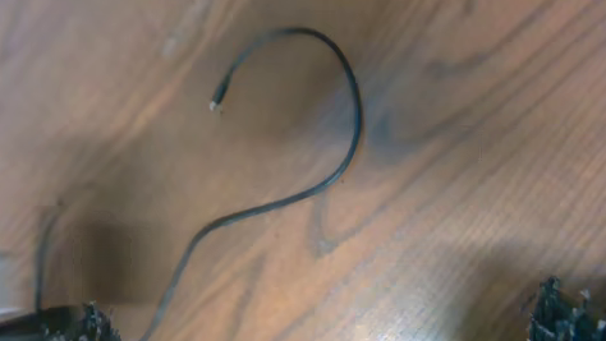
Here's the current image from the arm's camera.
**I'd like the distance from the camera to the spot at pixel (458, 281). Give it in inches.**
Roughly 11.8 inches.

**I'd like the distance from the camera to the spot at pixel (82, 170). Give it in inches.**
Roughly 17.5 inches.

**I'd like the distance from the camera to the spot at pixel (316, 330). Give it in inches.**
Roughly 13.0 inches.

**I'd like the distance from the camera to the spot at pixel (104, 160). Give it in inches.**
Roughly 17.1 inches.

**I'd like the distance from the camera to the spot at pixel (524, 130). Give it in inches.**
Roughly 11.8 inches.

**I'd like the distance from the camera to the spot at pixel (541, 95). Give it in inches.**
Roughly 11.8 inches.

